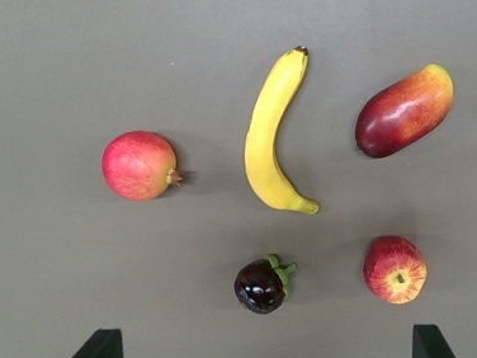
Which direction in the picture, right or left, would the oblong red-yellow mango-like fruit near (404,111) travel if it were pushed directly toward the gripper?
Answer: left
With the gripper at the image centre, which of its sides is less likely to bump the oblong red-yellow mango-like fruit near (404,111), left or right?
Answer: left
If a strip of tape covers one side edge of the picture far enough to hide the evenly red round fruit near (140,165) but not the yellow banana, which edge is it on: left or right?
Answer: left
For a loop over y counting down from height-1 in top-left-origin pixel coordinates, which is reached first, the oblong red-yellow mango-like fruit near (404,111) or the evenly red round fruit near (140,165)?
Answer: the evenly red round fruit
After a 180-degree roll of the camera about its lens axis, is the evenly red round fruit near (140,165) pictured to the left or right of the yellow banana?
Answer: right
